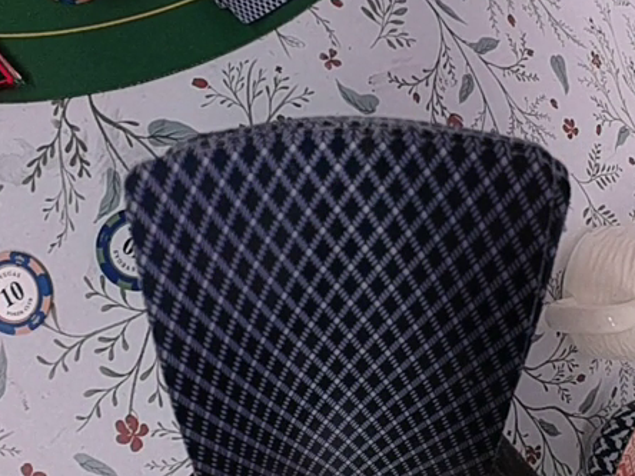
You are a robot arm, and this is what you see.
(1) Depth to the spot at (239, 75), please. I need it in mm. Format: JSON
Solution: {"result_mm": 245}
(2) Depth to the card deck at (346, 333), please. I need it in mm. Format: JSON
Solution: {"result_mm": 62}
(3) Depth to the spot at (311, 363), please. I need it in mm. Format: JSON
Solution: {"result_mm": 63}
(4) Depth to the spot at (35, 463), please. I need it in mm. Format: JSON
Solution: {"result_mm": 202}
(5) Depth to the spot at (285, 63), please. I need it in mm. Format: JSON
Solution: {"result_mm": 253}
